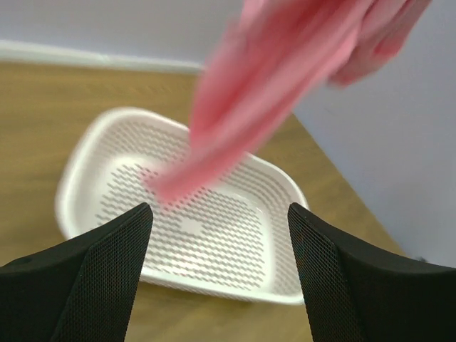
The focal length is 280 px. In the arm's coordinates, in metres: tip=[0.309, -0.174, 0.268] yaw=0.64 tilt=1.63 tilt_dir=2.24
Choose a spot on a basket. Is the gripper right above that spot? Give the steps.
Basket: pixel (222, 244)
Going straight down, the gripper lands at: (111, 323)
Gap right in the image ≈ 0.141 m
Gap up in the image ≈ 0.137 m
Image right, in the arm's axes = (cos(yaw), sin(yaw)) = (cos(0.64), sin(0.64)) = (0.802, 0.597)
Image up, in the arm's axes = (-sin(yaw), cos(yaw)) = (-0.597, 0.802)
Move = gap right * image right + gap up * image up = 0.141 * (0.802, 0.597) + 0.137 * (-0.597, 0.802) = (0.031, 0.194) m
Target = tip + move = (0.309, -0.174) + (0.031, 0.194) = (0.340, 0.020) m
Length of the move = sqrt(0.031^2 + 0.194^2) = 0.196 m
Lined up (within 0.02 m)? 0.196 >= 0.02, so no
